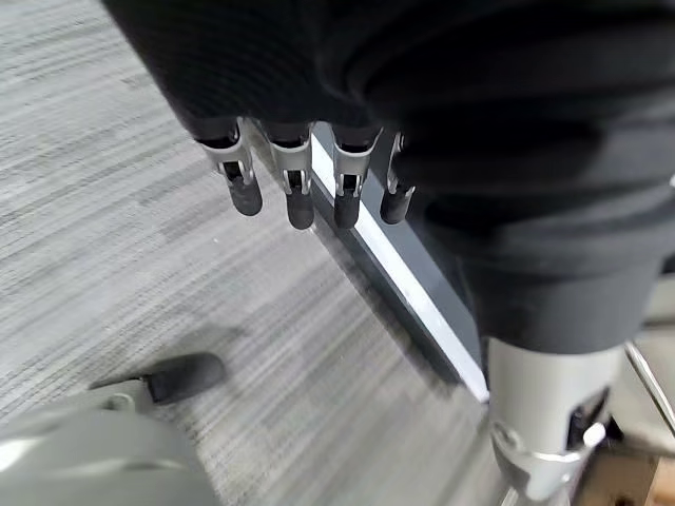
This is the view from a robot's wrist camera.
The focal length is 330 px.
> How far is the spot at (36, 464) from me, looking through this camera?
186mm
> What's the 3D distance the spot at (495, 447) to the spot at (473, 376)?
469mm
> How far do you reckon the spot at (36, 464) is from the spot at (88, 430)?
37mm
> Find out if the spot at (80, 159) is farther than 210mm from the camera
Yes
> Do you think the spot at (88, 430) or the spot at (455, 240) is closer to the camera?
The spot at (455, 240)
